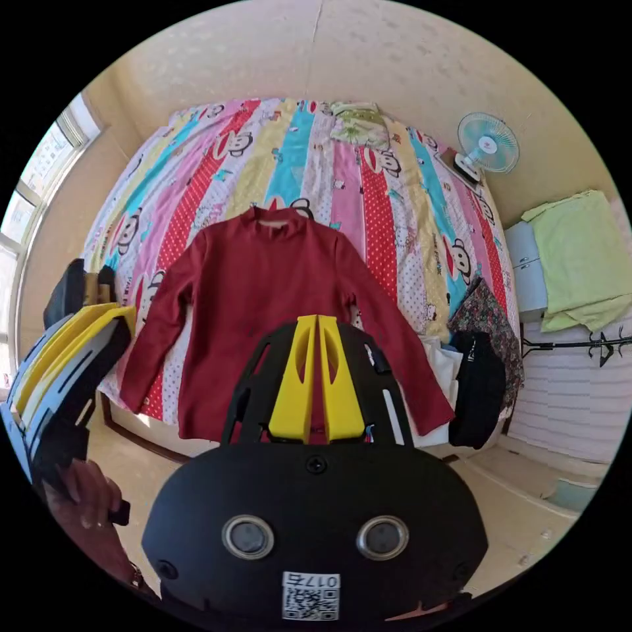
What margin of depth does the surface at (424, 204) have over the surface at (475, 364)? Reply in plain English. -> It's 13.1cm farther away.
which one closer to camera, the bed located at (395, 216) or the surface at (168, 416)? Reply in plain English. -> The surface at (168, 416) is closest.
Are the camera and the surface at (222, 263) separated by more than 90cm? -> nope
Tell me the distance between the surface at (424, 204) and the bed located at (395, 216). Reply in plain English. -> Around 18.5cm, point to point.
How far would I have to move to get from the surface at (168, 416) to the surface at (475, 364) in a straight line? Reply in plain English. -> Just about 85.7cm.
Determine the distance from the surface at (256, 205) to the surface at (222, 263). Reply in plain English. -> 19.8cm or so.
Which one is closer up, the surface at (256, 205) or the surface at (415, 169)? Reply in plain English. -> Pretty sure it's the surface at (256, 205).
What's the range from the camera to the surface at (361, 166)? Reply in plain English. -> Maybe 52.1cm.
